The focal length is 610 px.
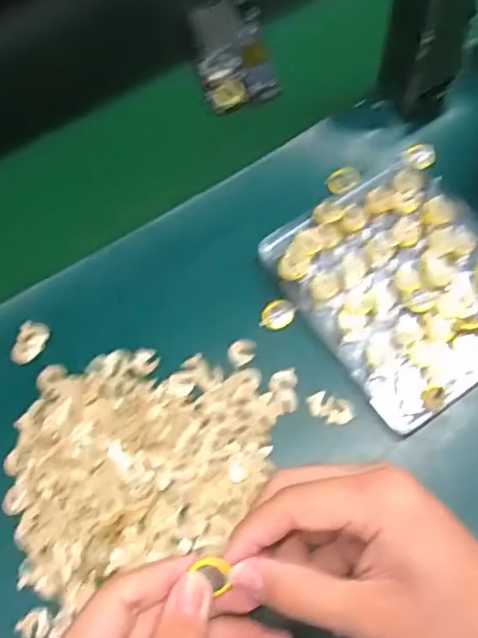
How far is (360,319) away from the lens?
1.410 ft

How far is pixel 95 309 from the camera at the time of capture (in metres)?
0.492

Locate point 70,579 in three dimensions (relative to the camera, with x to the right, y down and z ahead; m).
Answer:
(-0.107, 0.166, 0.388)

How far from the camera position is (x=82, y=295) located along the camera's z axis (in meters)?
0.487

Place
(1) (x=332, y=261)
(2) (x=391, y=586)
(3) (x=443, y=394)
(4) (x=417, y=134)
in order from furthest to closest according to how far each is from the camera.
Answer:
1. (4) (x=417, y=134)
2. (1) (x=332, y=261)
3. (3) (x=443, y=394)
4. (2) (x=391, y=586)

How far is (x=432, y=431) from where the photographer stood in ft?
1.372

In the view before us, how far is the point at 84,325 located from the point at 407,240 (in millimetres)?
254

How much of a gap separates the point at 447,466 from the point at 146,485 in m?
0.206

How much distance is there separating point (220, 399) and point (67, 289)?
0.150 meters

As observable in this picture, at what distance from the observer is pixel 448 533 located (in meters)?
0.256

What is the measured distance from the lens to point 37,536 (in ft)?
1.317

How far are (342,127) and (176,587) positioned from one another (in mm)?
393

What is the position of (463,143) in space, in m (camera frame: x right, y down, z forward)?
(0.182, -0.142, 0.500)

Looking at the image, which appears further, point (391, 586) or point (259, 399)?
point (259, 399)

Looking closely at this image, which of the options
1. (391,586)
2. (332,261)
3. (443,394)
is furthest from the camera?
(332,261)

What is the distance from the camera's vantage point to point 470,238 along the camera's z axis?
449 mm

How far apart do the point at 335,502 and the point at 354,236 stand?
0.249 meters

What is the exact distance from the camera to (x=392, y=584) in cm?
24.7

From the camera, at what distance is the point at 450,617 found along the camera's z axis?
0.238 meters

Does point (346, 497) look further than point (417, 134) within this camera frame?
No

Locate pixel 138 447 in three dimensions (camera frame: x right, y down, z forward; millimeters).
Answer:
(-68, 88, 417)

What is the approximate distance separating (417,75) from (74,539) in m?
0.405

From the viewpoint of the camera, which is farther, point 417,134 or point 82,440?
point 417,134
